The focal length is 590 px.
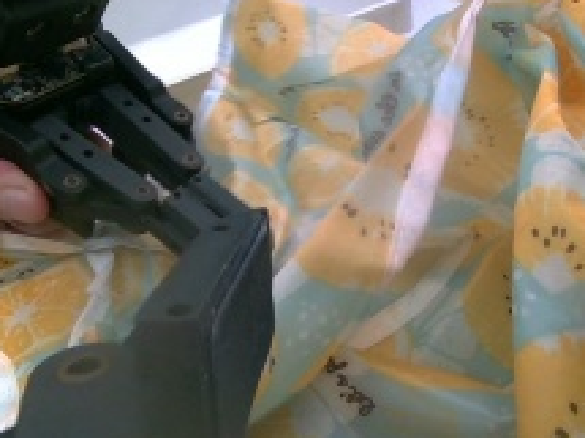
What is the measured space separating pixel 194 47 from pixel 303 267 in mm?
458

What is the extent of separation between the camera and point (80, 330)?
21.3 cm

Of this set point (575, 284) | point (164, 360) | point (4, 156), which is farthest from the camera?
point (4, 156)

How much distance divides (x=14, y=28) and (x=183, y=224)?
0.266ft

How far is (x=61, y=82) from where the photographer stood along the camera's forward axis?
8.92 inches

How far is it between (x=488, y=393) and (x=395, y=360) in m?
0.029

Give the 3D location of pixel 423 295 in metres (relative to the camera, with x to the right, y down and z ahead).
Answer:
(0.038, 0.022, 0.170)

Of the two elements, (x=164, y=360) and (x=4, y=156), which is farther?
(x=4, y=156)

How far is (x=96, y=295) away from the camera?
0.724ft

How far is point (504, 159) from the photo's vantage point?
0.562ft

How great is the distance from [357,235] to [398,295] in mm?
22

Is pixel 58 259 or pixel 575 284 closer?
pixel 575 284

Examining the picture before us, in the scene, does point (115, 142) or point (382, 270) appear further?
point (115, 142)

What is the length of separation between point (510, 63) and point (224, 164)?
11.9 cm

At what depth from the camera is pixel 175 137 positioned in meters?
0.236

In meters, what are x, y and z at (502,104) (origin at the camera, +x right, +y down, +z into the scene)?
(0.064, -0.035, 0.173)

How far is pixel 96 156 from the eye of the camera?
219 millimetres

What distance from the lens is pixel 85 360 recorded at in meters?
0.069

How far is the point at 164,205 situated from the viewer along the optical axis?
0.713 ft

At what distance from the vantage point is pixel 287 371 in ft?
0.517

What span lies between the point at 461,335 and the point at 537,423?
6.8 cm

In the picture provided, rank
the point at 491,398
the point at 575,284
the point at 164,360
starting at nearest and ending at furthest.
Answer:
the point at 164,360, the point at 575,284, the point at 491,398

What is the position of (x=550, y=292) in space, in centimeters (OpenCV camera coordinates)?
(5.0, 1.4, 11.0)
